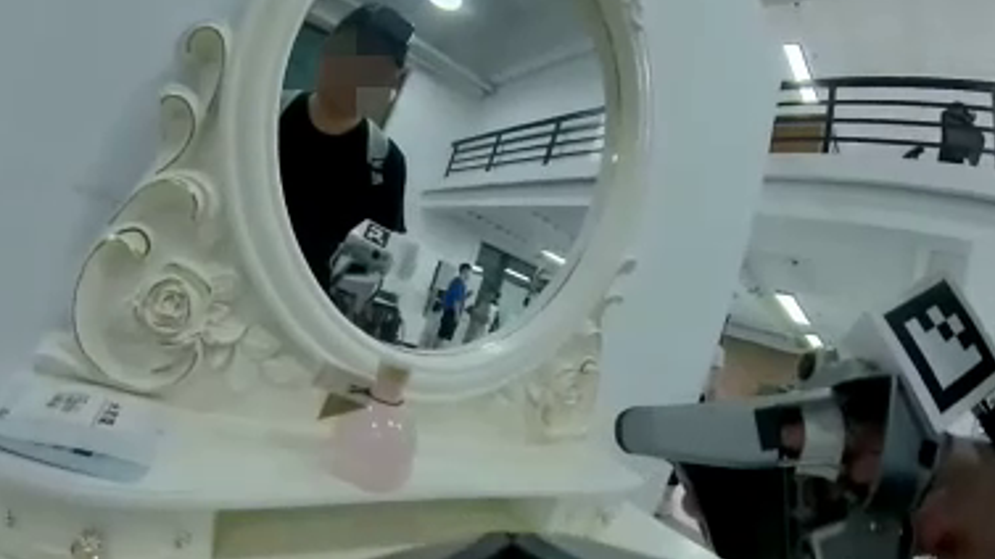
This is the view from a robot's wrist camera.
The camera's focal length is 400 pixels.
| the small bottle physical width | 7.0 centimeters. |
